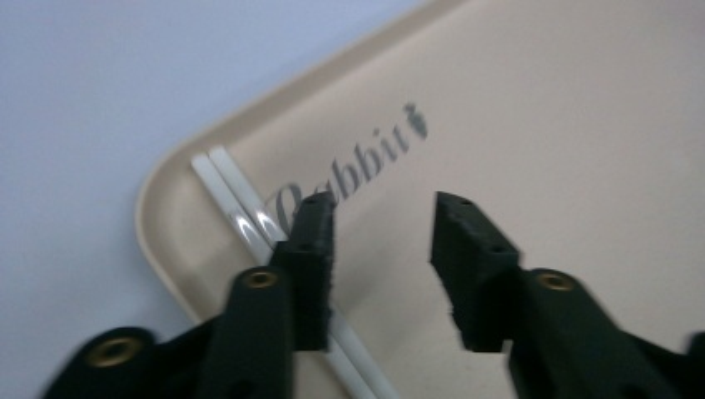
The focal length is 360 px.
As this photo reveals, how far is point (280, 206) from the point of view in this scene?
0.153 metres

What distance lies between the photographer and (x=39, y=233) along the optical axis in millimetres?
140

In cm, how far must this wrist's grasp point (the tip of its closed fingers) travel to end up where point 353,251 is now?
3.9

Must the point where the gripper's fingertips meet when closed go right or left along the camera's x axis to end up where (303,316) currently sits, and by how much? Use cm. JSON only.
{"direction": "left", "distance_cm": 2.0}

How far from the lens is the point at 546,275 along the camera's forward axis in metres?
0.073

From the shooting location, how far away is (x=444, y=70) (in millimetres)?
196

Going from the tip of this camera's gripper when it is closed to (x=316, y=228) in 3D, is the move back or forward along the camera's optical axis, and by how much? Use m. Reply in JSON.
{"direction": "back", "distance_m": 0.027}

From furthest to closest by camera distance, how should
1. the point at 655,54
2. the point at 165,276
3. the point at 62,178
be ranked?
the point at 655,54, the point at 62,178, the point at 165,276

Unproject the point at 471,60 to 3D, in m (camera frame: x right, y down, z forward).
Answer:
(0.067, -0.078, 0.202)

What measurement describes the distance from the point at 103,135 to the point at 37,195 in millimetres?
35

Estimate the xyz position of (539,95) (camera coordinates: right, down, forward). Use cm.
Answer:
(10.2, -5.7, 19.7)

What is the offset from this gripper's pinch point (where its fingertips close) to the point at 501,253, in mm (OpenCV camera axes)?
(21, 4, -39)

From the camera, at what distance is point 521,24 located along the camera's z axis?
0.220 m

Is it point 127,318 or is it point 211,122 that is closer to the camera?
point 127,318

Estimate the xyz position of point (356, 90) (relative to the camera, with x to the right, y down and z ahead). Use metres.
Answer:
(0.002, -0.056, 0.184)

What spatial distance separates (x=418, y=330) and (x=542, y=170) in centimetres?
10.1

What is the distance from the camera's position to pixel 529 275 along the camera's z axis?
0.238 feet

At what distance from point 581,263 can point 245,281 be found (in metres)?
0.150

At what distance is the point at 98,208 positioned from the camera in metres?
0.146

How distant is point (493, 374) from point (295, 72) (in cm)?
16.5

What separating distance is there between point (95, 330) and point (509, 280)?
0.457 feet

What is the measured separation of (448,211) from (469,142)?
0.097 meters

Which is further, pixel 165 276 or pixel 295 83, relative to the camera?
pixel 295 83

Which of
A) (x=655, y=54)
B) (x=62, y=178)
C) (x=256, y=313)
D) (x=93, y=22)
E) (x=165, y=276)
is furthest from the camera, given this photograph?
(x=655, y=54)

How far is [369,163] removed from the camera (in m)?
0.167

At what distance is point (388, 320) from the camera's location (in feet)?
0.456

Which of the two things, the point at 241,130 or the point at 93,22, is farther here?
the point at 93,22
